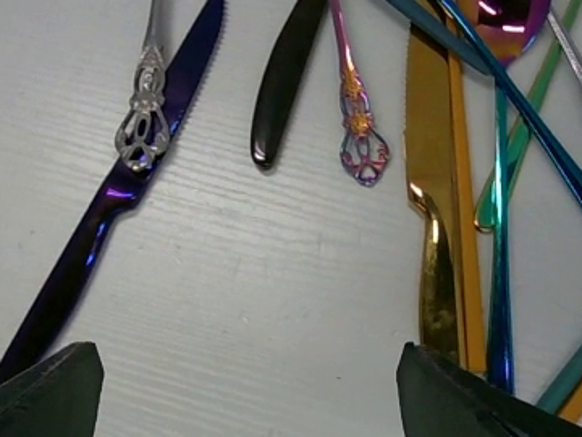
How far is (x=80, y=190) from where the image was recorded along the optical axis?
0.944ft

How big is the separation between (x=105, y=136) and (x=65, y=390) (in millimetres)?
194

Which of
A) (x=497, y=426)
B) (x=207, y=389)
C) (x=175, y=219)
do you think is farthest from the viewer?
(x=175, y=219)

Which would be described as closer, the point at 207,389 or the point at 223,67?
the point at 207,389

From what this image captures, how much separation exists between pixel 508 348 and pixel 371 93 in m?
0.12

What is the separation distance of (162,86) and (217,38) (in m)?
0.04

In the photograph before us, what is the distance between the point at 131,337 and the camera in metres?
0.27

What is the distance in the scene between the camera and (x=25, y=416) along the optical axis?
0.10 m

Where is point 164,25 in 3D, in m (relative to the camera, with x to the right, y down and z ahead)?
(-0.060, -0.091, 0.306)

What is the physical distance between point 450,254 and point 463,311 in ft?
0.08

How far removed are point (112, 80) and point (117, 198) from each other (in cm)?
6.0

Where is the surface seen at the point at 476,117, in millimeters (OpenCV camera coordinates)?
(77, -42, 275)

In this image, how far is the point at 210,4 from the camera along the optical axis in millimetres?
302

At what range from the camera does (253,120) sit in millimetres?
282

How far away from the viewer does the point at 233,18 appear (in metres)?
0.30

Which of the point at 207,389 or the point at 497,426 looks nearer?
the point at 497,426

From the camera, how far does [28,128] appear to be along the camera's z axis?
0.983ft

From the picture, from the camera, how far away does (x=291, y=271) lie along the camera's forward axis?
0.27 m

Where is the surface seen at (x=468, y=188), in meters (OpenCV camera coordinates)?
(0.071, -0.012, 0.264)

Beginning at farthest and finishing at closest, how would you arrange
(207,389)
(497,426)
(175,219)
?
(175,219), (207,389), (497,426)

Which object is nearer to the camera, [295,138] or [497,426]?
[497,426]

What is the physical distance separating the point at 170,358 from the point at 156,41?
0.14m

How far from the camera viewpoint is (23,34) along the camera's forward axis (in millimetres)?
314
